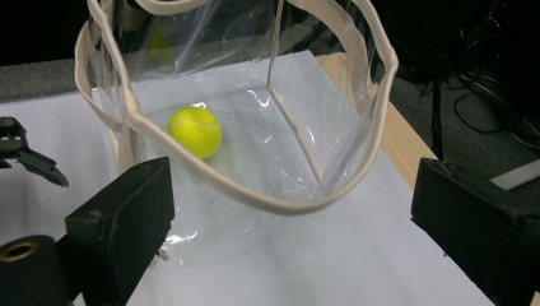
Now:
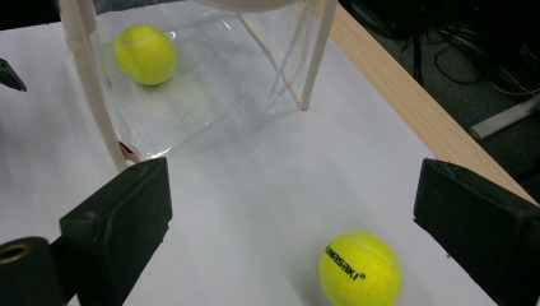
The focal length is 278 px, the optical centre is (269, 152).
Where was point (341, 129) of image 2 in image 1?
[366, 220]
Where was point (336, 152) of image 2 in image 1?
[360, 246]
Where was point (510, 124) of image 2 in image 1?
[532, 179]
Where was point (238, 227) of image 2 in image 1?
out of view
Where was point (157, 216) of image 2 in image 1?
on the gripper
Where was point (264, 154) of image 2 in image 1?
[287, 246]
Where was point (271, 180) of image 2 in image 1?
[294, 276]
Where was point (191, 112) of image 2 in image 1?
[218, 194]
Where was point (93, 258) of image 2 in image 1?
on the gripper
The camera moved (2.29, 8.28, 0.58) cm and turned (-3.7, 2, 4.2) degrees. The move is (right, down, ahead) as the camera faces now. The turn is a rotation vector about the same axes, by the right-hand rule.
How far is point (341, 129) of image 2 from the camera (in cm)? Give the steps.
In image 1: (366, 220)
Lens distortion: small
With the camera's turn undone = (366, 220) rotated by (3.7, -2, -4.2) degrees = (358, 194)
Parallax in y = 194 − 129 = 65 px
Pixels from centre = 194 − 152 = 42 px
Depth = (focal length × move down − pixels from centre × move ahead) ÷ parallax = (278 × 8.28 − 42 × 0.58) ÷ 65 = (2301.84 − 24.36) ÷ 65 = 2277.48 ÷ 65 = 35.0 cm
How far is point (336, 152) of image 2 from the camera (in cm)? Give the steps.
In image 1: (360, 246)
Lens distortion: small
With the camera's turn undone = (360, 246) rotated by (3.7, -2, -4.2) degrees = (354, 219)
Parallax in y = 219 − 152 = 67 px
Pixels from centre = 219 − 152 = 67 px
Depth = (focal length × move down − pixels from centre × move ahead) ÷ parallax = (278 × 8.28 − 67 × 0.58) ÷ 67 = (2301.84 − 38.86) ÷ 67 = 2262.98 ÷ 67 = 33.8 cm
